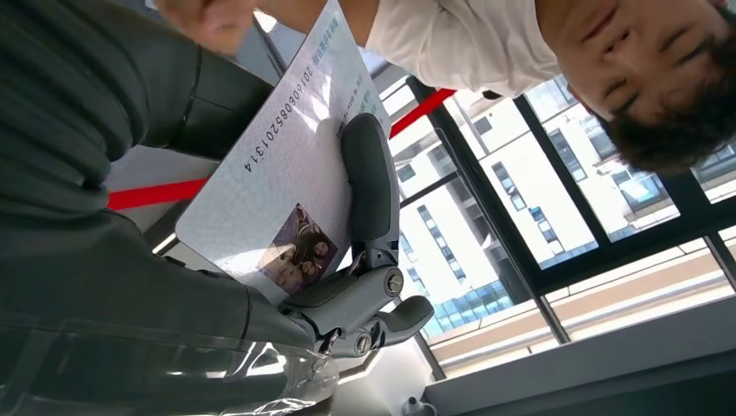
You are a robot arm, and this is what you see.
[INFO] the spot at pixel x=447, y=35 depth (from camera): 66 cm.
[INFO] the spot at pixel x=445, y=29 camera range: 66 cm.
